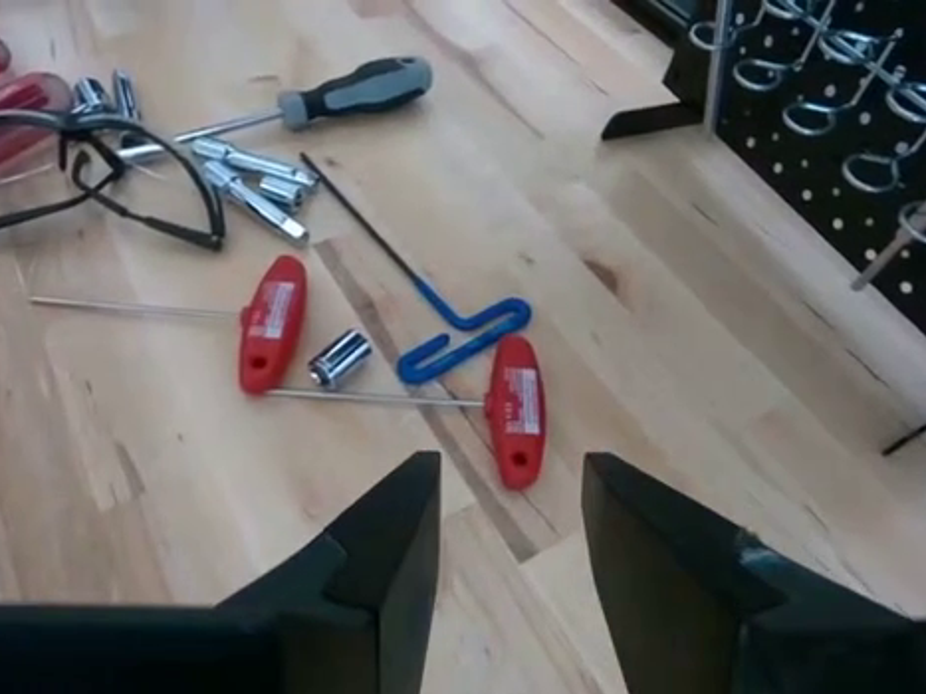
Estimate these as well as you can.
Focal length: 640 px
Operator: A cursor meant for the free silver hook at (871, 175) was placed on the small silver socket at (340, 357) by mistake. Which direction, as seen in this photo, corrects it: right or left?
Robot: Right
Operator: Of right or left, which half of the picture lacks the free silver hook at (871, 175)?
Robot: Left
